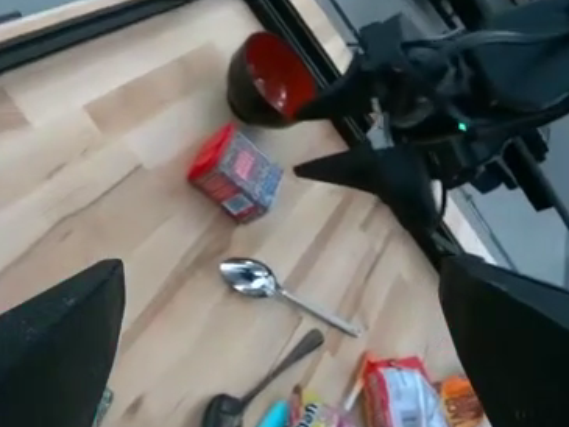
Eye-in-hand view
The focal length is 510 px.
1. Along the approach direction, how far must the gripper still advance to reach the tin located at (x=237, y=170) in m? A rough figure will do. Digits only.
0.38
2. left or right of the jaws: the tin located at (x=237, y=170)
left
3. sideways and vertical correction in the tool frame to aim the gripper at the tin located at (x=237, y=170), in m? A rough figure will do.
left by 0.01 and down by 0.10
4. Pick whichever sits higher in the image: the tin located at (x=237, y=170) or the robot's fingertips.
the tin located at (x=237, y=170)
